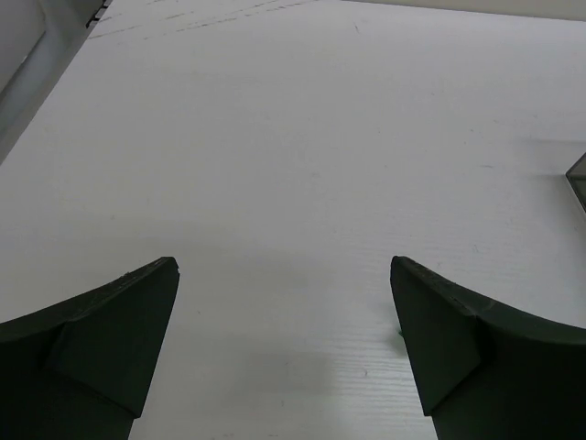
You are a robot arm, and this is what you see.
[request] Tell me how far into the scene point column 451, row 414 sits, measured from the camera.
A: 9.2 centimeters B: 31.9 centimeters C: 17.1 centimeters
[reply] A
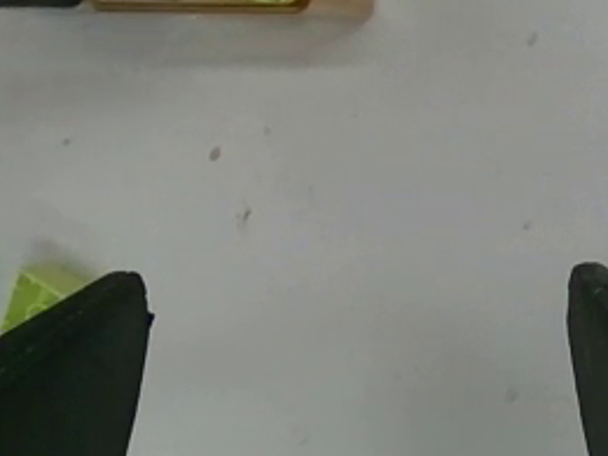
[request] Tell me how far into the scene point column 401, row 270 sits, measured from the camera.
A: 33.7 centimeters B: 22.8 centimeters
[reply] A
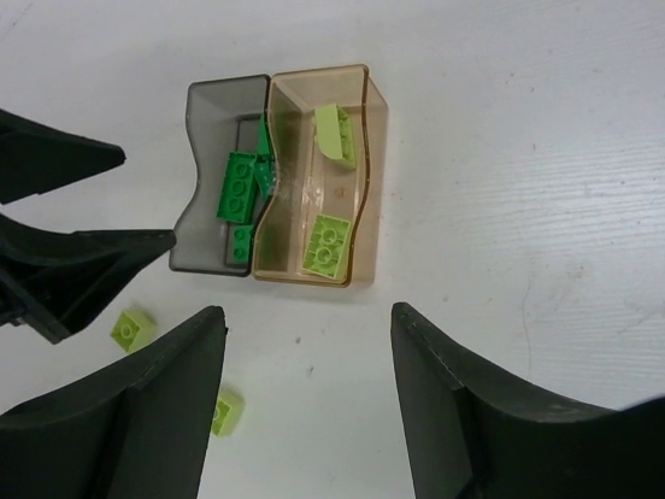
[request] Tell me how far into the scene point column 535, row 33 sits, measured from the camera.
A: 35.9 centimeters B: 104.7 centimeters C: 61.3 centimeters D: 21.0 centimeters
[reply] A
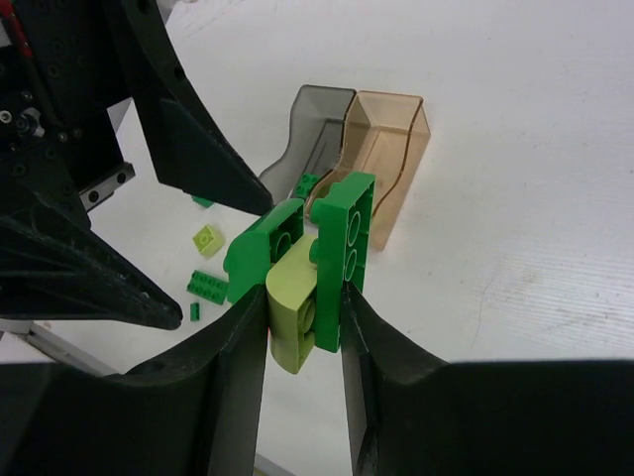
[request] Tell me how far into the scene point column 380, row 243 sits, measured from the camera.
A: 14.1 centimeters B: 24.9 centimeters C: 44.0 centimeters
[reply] C
